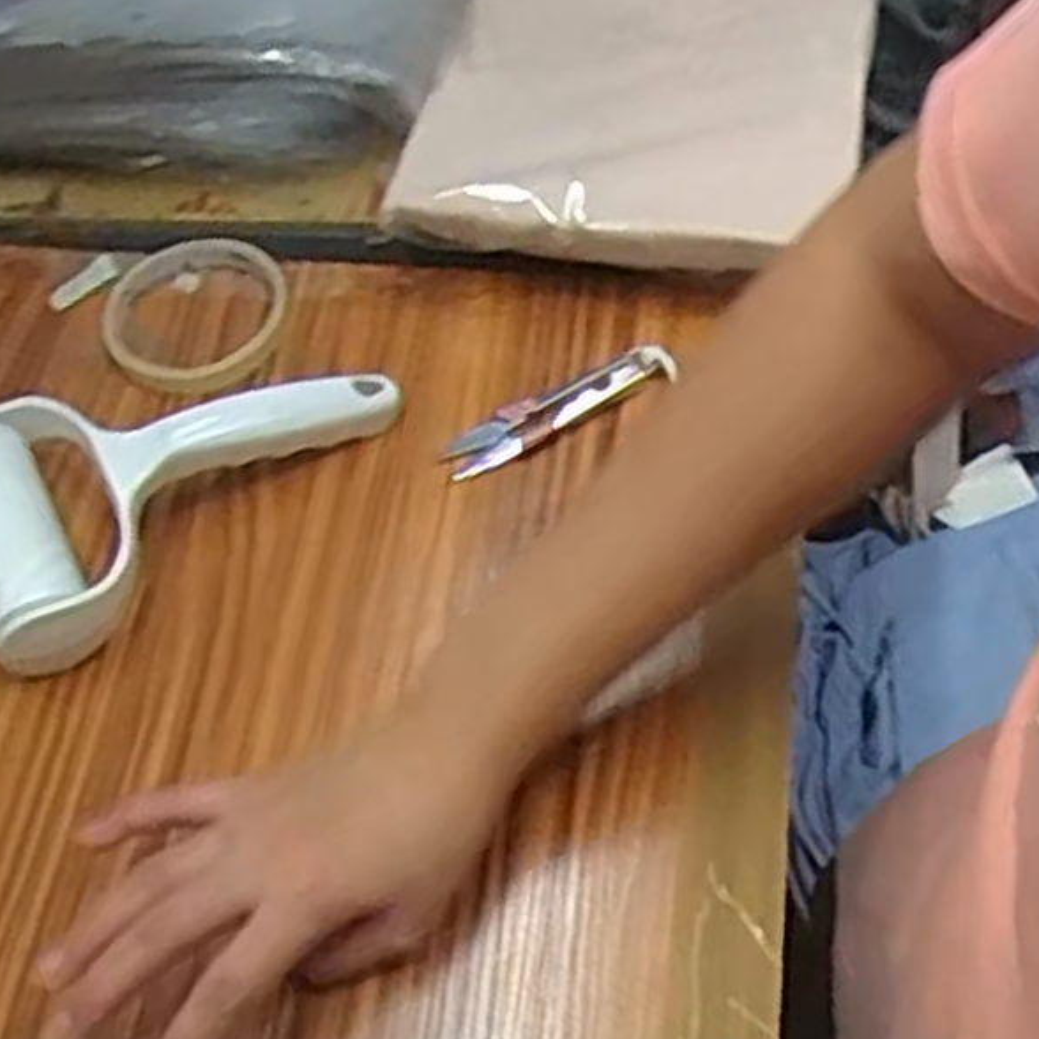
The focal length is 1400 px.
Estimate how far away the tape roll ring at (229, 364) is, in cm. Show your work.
Edge pixels: (100, 317), (285, 317)
Real size ~ 8.5 cm
Size in the image = 285 - 100 = 185 px
Distance = focal length * real size / size in the image = 1400 * 8.5 / 185 = 64.3 cm
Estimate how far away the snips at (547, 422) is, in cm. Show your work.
Edge pixels: (451, 465), (668, 352)
Real size ~ 10.5 cm
Size in the image = sqrt((668 - 451)**2 + (465 - 352)**2) = 245 px
Distance = focal length * real size / size in the image = 1400 * 10.5 / 245 = 60.0 cm
